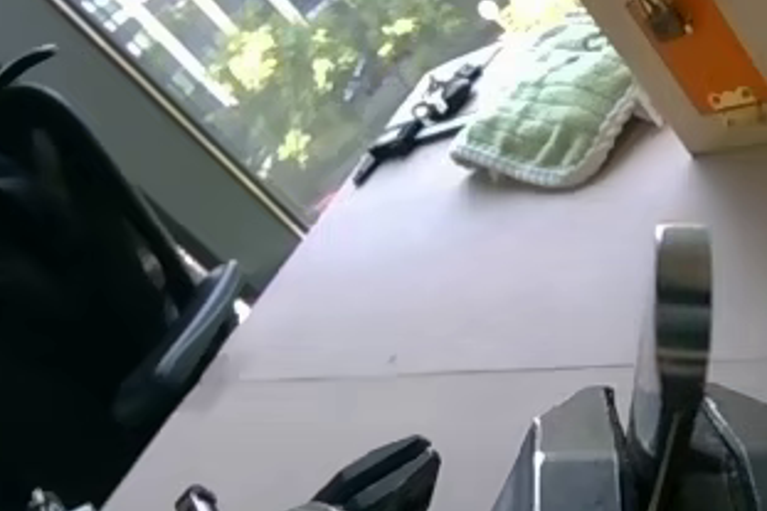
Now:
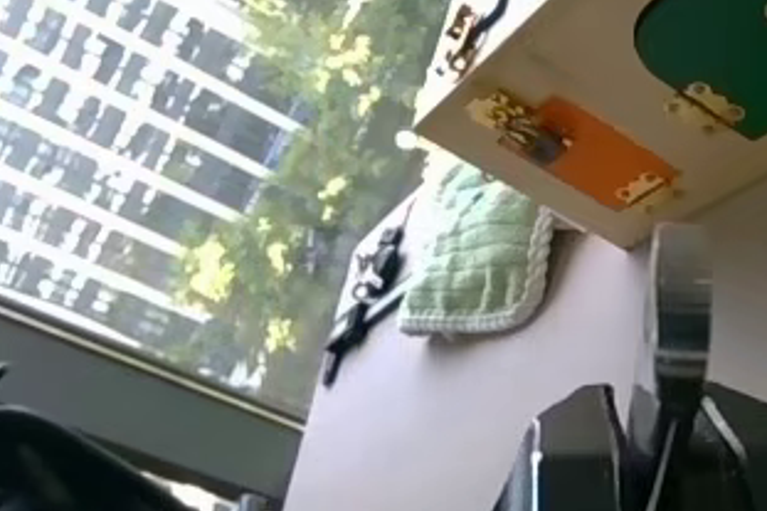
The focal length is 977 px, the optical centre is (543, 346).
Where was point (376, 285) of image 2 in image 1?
[439, 109]
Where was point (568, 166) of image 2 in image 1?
[678, 52]
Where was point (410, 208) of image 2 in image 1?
[497, 53]
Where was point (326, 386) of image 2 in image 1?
[356, 185]
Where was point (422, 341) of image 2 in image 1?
[467, 173]
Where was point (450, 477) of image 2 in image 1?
[447, 299]
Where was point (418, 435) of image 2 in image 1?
[427, 255]
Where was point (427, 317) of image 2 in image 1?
[482, 151]
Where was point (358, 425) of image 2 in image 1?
[375, 229]
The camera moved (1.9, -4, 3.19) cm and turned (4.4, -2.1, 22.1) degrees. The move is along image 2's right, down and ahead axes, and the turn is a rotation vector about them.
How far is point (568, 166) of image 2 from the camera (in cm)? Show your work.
Match in image 1: (678, 52)
Lens distortion: small
With the camera's turn undone = (678, 52) rotated by (-4.4, 2.1, -22.1) degrees = (606, 94)
Parallax in y = 94 - 166 = -72 px
Pixels from centre = 94 - 346 = -252 px
Depth = (focal length · move down - pixels from centre · move ahead) / parallax = (977 · (-4) - (-252) · 3.19) / (-72) = (-3908 - (-803.88)) / (-72) = -3104.12 / (-72) = 43.1 cm
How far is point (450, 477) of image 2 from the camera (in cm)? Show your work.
Match in image 1: (447, 299)
Lens distortion: small
With the camera's turn undone = (447, 299) rotated by (-4.4, 2.1, -22.1) degrees = (486, 405)
Parallax in y = 405 - 477 = -72 px
Pixels from centre = 405 - 346 = 59 px
Depth = (focal length · move down - pixels from centre · move ahead) / parallax = (977 · (-4) - 59 · 3.19) / (-72) = (-3908 - 188.21) / (-72) = -4096.21 / (-72) = 56.9 cm
